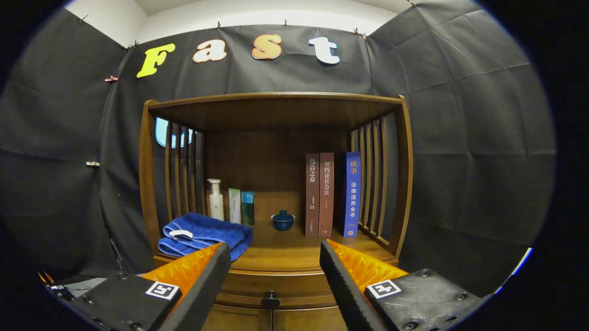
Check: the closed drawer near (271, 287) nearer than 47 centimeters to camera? yes
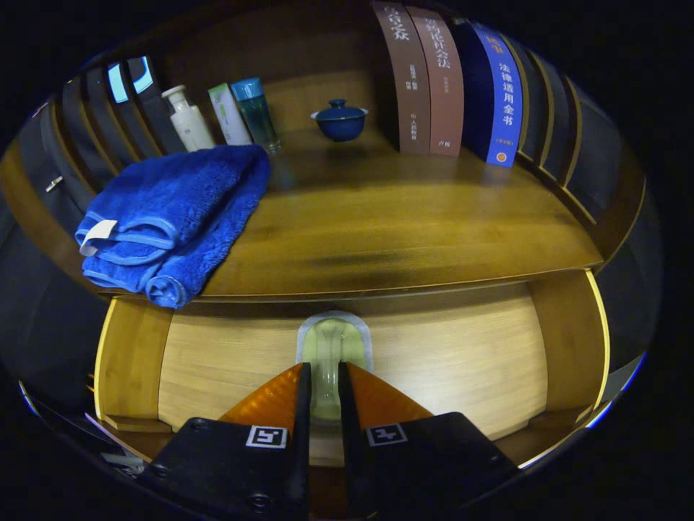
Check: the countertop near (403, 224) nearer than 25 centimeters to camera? yes
